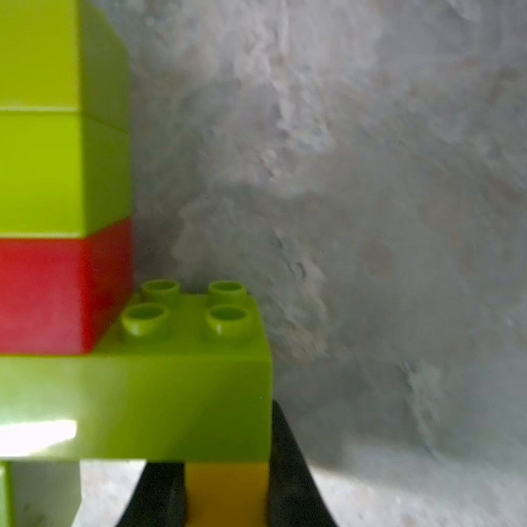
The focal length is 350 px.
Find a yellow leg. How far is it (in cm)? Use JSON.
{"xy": [225, 498], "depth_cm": 6.8}
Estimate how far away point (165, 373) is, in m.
0.065
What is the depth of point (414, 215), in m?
0.086
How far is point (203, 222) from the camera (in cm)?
9.3
